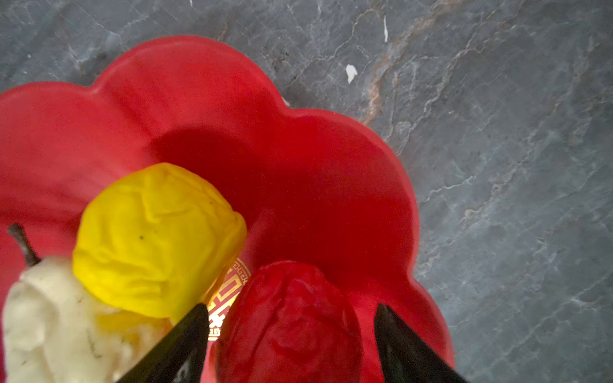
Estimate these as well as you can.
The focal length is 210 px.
the red ball range from camera (inches) = 3.1
the spot at pixel 380,99 camera depth (inches) = 5.6
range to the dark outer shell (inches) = Dark outer shell not visible.
the spot at pixel 160,326 depth (from camera) (inches) = 4.1
